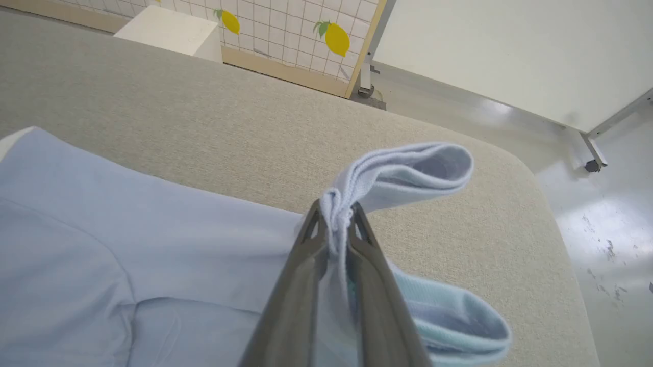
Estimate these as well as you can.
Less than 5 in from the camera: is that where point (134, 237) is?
no
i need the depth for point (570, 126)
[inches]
It's about 44.5 in away.
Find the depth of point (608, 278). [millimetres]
The depth is 820 mm.
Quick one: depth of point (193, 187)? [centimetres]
About 25.7 cm.
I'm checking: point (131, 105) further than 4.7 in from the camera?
yes
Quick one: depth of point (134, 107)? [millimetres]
Approximately 292 mm.
